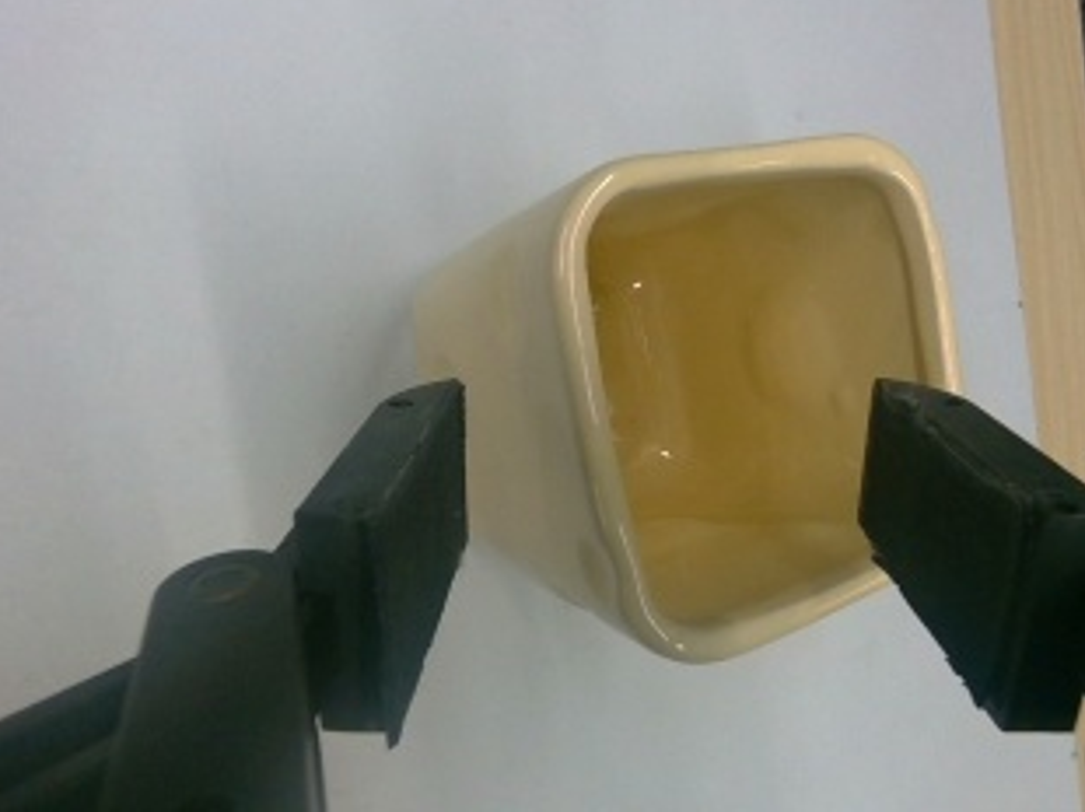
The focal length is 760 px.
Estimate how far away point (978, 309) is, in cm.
31.4
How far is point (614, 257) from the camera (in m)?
0.225
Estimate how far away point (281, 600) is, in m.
0.064
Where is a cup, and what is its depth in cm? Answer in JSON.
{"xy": [666, 327], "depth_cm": 23.0}
